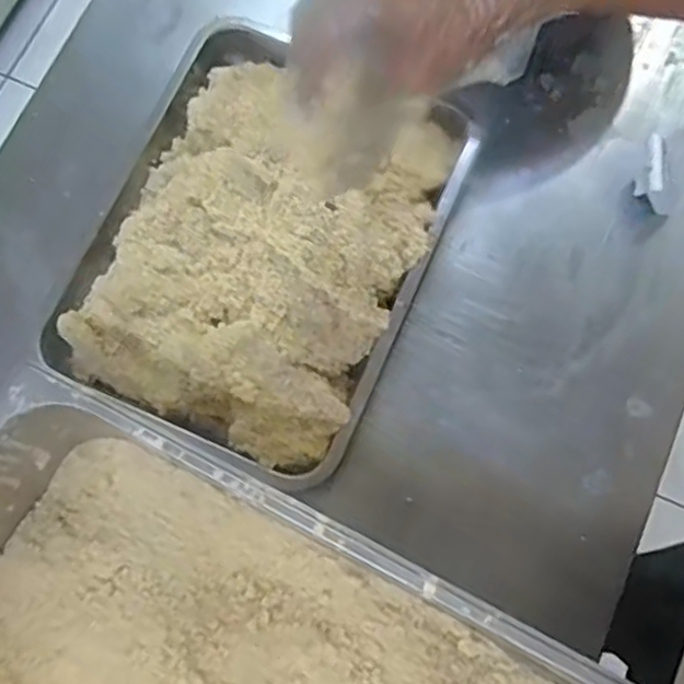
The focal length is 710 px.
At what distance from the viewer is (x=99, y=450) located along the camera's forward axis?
2.012 feet

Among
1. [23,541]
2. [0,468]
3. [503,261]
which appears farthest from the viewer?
[503,261]

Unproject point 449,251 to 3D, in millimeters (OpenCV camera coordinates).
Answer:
(103, -87, 681)

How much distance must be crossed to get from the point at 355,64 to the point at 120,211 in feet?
1.22

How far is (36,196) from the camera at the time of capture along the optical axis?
0.72 metres

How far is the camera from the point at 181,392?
59.0cm

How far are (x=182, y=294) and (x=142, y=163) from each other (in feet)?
0.54

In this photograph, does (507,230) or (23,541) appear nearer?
(23,541)

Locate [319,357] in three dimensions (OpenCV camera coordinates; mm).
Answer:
(-20, 13, 606)

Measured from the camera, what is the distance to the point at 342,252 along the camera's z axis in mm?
588

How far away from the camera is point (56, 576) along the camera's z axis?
585 mm

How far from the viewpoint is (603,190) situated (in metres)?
0.70

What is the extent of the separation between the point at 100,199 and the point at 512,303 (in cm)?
41.8

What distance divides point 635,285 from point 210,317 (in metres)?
0.40

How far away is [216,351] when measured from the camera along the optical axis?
585 millimetres

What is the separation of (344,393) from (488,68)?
0.34 meters

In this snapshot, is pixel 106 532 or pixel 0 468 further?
pixel 106 532

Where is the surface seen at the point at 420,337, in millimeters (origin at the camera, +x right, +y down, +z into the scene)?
(73, -4, 662)

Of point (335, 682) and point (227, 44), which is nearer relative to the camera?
point (335, 682)

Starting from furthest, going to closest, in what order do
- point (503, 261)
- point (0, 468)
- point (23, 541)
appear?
point (503, 261), point (23, 541), point (0, 468)

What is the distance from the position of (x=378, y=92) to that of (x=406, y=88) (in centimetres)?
1.6

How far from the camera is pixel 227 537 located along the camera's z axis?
59.3 centimetres

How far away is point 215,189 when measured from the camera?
2.019 ft
